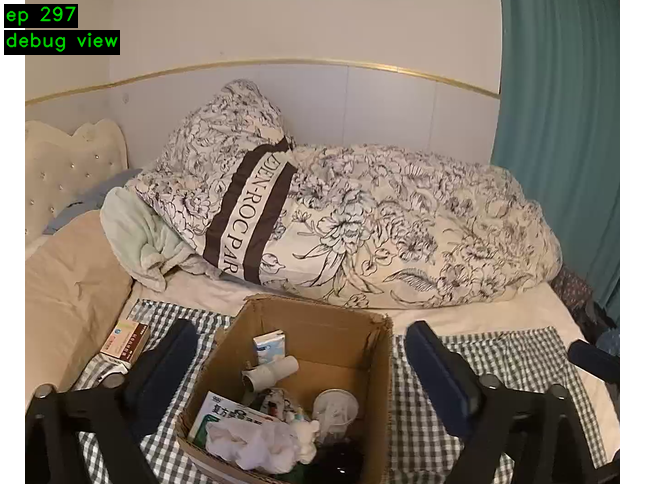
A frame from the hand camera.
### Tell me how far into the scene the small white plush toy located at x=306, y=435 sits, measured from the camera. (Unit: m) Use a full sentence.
The depth of the small white plush toy located at x=306, y=435 is 0.228 m.

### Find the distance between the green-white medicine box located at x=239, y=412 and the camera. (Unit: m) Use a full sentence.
From the viewpoint of this photo, the green-white medicine box located at x=239, y=412 is 0.261 m away.

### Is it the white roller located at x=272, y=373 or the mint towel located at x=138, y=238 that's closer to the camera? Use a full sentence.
Comparing the white roller located at x=272, y=373 and the mint towel located at x=138, y=238, the smaller distance from the camera belongs to the white roller.

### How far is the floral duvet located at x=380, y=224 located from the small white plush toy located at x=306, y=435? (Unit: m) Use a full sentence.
The actual distance between the floral duvet located at x=380, y=224 and the small white plush toy located at x=306, y=435 is close to 0.483 m.

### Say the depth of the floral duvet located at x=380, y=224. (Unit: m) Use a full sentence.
Measured from the camera, the floral duvet located at x=380, y=224 is 0.630 m away.

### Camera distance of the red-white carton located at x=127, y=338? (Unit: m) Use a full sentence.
The z-distance from the camera to the red-white carton located at x=127, y=338 is 0.436 m.

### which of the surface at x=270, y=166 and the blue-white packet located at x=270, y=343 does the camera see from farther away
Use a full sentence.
Between the surface at x=270, y=166 and the blue-white packet located at x=270, y=343, the one lying at greater depth is the surface at x=270, y=166.

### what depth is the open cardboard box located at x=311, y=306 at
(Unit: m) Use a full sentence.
In camera coordinates, the open cardboard box located at x=311, y=306 has a depth of 0.426 m.

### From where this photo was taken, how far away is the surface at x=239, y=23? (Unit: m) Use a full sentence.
From where the picture was taken, the surface at x=239, y=23 is about 0.971 m away.

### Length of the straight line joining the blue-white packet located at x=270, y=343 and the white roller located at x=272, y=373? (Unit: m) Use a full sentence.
The blue-white packet located at x=270, y=343 and the white roller located at x=272, y=373 sit about 0.051 m from each other.

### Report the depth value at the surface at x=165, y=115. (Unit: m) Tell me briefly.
The camera depth at the surface at x=165, y=115 is 1.201 m.

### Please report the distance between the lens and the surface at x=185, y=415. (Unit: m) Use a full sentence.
Judging by eye, the surface at x=185, y=415 is 0.245 m from the camera.

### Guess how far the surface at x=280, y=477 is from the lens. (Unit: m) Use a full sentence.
The distance between the camera and the surface at x=280, y=477 comes out to 0.267 m.

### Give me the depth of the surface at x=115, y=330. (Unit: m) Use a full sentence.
The z-distance from the camera to the surface at x=115, y=330 is 0.443 m.

